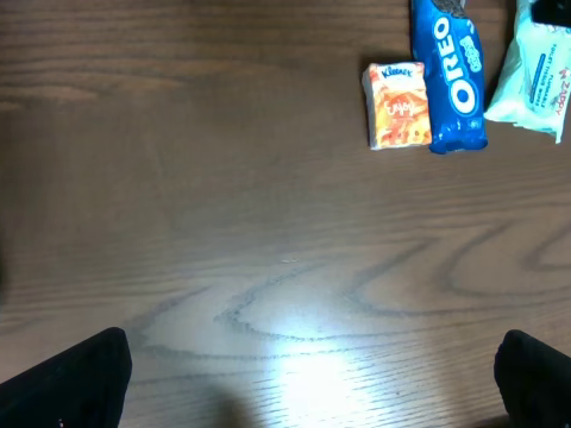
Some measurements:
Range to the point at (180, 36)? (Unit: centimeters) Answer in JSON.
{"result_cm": 34.6}
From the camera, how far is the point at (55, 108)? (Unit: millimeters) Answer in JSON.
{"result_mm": 339}
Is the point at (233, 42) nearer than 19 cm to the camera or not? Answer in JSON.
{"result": false}
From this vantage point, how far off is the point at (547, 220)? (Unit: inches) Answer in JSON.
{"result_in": 15.2}
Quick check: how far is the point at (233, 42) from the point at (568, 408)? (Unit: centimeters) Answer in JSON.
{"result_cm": 35.6}
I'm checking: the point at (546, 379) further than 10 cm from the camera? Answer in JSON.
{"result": false}
